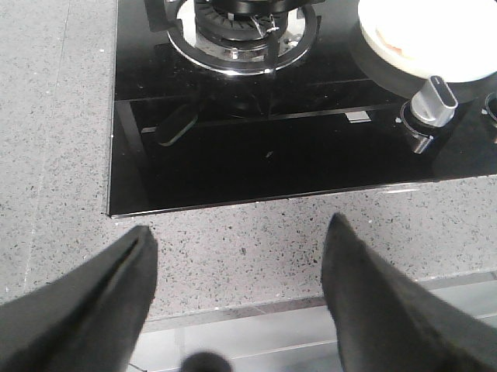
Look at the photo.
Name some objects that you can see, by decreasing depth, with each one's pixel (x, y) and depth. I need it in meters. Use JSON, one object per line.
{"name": "white plate", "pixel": [453, 40], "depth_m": 0.440}
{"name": "black gas stove", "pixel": [217, 102], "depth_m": 0.395}

